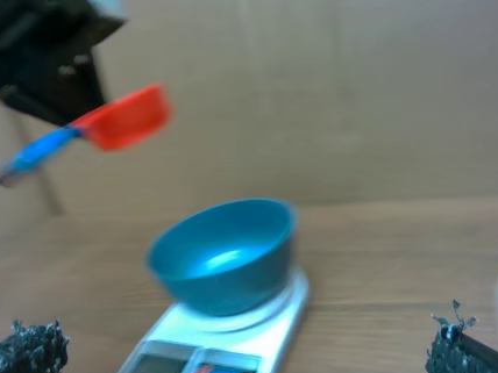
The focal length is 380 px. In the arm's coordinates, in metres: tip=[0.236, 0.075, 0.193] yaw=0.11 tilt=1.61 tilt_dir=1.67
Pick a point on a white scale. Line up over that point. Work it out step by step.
White scale: at (197, 372)
Going straight down, the gripper lands: below the picture
Offset right in the picture ≈ -0.093 m
Offset up in the picture ≈ 0.189 m
Picture right, in the arm's axes = (cos(yaw), sin(yaw)) = (cos(0.11), sin(0.11)) = (0.994, 0.110)
Picture up, in the arm's axes = (-sin(yaw), cos(yaw)) = (-0.110, 0.994)
Move = offset right × picture right + offset up × picture up = -0.093 × (0.994, 0.110) + 0.189 × (-0.110, 0.994) = (-0.113, 0.178) m
New position = tip + move = (0.236, 0.075) + (-0.113, 0.178) = (0.123, 0.253) m
Length of the move = √((-0.113)² + 0.178²) = 0.211 m
Lined up before the move (within 0.02 m)? 0.211 ≥ 0.02, so no
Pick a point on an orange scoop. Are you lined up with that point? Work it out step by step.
Orange scoop: at (127, 120)
Going straight down, the gripper lands: below the picture
Offset right in the picture ≈ -0.074 m
Offset up in the picture ≈ 0.180 m
Picture right, in the arm's axes = (cos(yaw), sin(yaw)) = (cos(0.11), sin(0.11)) = (0.994, 0.110)
Picture up, in the arm's axes = (-sin(yaw), cos(yaw)) = (-0.110, 0.994)
Move = offset right × picture right + offset up × picture up = -0.074 × (0.994, 0.110) + 0.180 × (-0.110, 0.994) = (-0.093, 0.171) m
New position = tip + move = (0.236, 0.075) + (-0.093, 0.171) = (0.143, 0.246) m
Length of the move = √((-0.093)² + 0.171²) = 0.195 m
Lined up (within 0.02 m)? 0.195 ≥ 0.02, so no
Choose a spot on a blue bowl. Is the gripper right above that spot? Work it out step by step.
Blue bowl: at (220, 256)
Going straight down, the gripper lands: below the picture
Offset right in the picture ≈ -0.074 m
Offset up in the picture ≈ 0.347 m
Picture right, in the arm's axes = (cos(yaw), sin(yaw)) = (cos(0.11), sin(0.11)) = (0.994, 0.110)
Picture up, in the arm's axes = (-sin(yaw), cos(yaw)) = (-0.110, 0.994)
Move = offset right × picture right + offset up × picture up = -0.074 × (0.994, 0.110) + 0.347 × (-0.110, 0.994) = (-0.112, 0.337) m
New position = tip + move = (0.236, 0.075) + (-0.112, 0.337) = (0.124, 0.412) m
Length of the move = √((-0.112)² + 0.337²) = 0.355 m
Lined up (within 0.02 m)? 0.355 ≥ 0.02, so no
